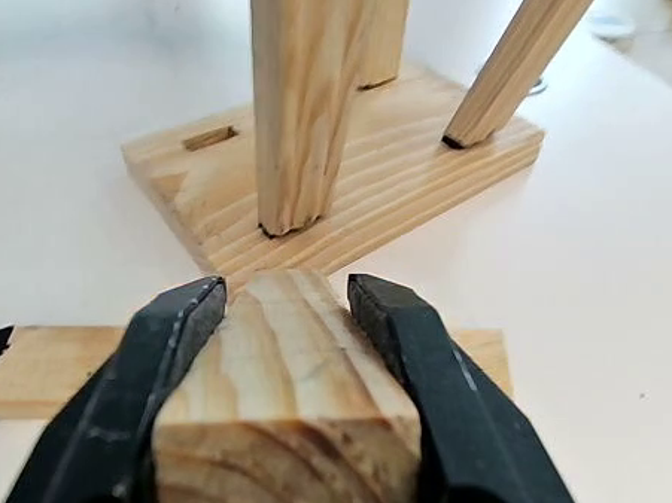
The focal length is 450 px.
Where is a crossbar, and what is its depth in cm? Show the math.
Pixel: (285, 401)
Endpoints: (170, 396), (407, 394)
Span in pixels = √((407 - 170)² + (396 - 394)²) = 237 px
Physical span ≈ 3.3 cm
Distance from the camera = focal length · physical span / span in pixels = 450 · 3.3 / 237 = 6.3 cm
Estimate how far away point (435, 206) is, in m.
0.26
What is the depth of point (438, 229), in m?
0.26
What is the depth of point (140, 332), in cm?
7.2
